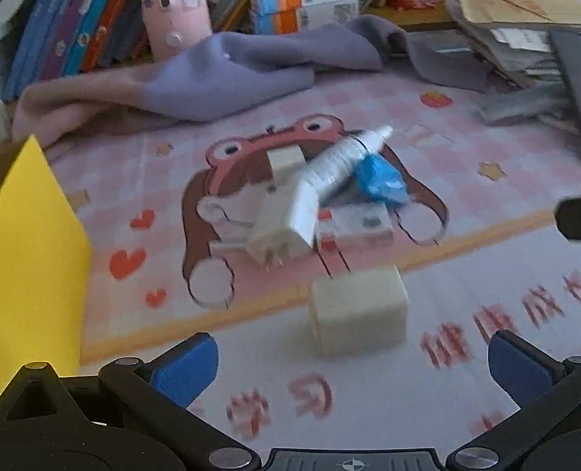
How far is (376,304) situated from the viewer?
0.710 ft

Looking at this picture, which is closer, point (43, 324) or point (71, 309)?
point (43, 324)

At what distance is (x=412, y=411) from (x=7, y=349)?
8.71 inches

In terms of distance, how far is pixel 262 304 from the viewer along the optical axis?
0.27 meters

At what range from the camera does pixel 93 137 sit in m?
0.48

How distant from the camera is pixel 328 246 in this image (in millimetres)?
298

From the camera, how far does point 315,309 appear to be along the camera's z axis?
0.22 meters

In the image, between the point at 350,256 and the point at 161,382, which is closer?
the point at 161,382

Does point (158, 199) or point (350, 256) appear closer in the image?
point (350, 256)

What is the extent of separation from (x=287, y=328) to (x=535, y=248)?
18.7 cm

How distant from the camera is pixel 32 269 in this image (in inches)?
8.97

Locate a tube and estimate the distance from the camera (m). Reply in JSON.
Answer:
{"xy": [340, 161], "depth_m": 0.324}

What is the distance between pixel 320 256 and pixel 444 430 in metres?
0.15

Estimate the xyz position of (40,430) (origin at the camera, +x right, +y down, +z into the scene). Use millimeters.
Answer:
(-49, 36, 64)

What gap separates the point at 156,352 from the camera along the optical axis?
10.16 inches

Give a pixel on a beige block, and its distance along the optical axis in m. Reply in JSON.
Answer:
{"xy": [358, 314], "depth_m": 0.216}

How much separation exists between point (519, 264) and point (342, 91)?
0.29 meters

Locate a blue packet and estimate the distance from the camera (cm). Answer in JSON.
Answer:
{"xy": [382, 179], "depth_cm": 30.7}

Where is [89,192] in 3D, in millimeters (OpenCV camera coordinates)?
(-208, -43, 396)

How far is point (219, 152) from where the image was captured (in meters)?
0.41
